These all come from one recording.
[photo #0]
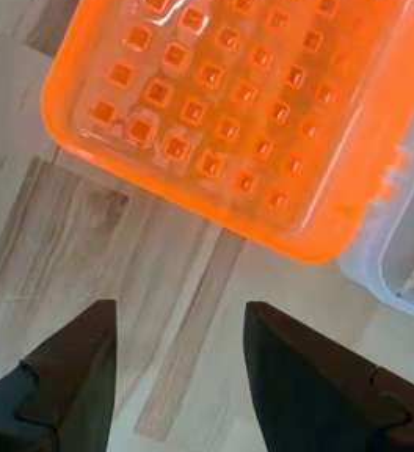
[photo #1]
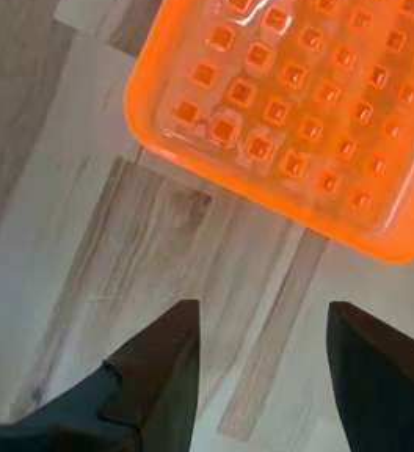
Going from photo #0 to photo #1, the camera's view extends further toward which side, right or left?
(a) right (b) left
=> b
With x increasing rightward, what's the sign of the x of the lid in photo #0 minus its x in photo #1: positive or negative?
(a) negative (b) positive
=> a
